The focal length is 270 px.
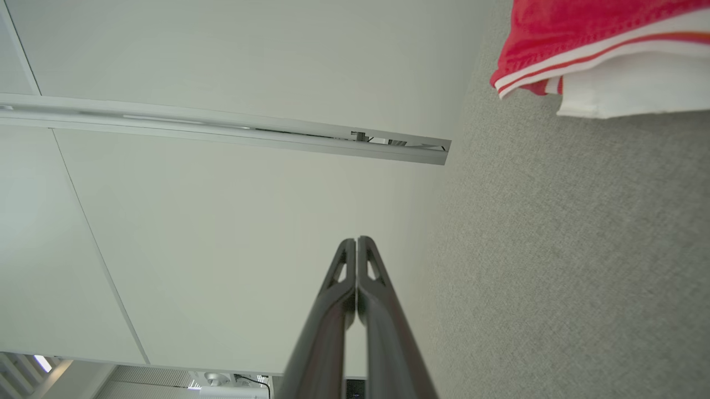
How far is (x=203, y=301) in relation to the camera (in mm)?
850

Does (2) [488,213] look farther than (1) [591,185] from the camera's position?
Yes

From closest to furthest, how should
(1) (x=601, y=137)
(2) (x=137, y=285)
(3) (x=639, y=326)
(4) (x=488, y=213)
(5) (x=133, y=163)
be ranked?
(3) (x=639, y=326)
(1) (x=601, y=137)
(4) (x=488, y=213)
(5) (x=133, y=163)
(2) (x=137, y=285)

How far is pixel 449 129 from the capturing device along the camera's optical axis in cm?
66.1

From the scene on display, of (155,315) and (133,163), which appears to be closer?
(133,163)

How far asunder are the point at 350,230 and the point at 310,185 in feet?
0.551

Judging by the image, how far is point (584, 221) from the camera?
0.153m

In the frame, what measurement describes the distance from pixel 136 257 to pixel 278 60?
26.62 inches

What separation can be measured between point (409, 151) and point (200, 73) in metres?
0.510

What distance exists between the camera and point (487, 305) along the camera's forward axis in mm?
232

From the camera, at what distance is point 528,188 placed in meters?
0.202

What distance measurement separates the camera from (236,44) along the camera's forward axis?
1.900ft

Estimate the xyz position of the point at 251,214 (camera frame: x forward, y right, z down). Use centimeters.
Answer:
(74.4, -28.0, -1.4)

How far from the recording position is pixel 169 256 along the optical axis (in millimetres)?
781

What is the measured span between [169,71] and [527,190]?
73.7 centimetres

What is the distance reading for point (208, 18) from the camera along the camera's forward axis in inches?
21.93

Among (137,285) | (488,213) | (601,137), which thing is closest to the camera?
(601,137)

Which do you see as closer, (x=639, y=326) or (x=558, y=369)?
(x=639, y=326)

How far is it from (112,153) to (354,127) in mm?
602

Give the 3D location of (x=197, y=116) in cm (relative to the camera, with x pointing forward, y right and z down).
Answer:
(63.7, -36.8, -24.3)

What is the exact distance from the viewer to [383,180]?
0.722 metres

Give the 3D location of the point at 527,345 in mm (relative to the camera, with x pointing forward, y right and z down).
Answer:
(183, 119, 86)

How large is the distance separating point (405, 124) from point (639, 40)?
22.26 inches
